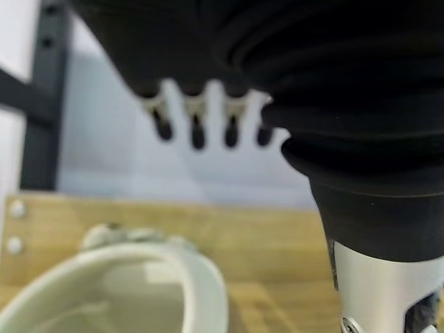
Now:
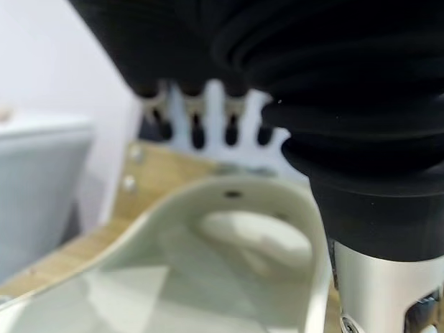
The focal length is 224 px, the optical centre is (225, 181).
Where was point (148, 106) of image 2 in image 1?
on the gripper
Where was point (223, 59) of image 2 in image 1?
on the gripper
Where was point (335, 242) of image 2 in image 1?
on the gripper
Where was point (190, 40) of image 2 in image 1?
on the gripper
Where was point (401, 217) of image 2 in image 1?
on the gripper
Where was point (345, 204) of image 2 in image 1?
on the gripper
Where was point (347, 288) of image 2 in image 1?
on the gripper
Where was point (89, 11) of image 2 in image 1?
on the gripper
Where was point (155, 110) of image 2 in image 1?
on the gripper
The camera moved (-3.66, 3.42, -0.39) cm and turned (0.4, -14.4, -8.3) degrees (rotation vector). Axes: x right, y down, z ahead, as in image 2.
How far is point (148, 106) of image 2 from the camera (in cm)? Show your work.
Match in image 1: it moves with the camera, so can't triangulate
Estimated depth: about 12.9 cm
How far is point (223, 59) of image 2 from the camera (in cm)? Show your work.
Match in image 1: it moves with the camera, so can't triangulate
Estimated depth: about 6.7 cm
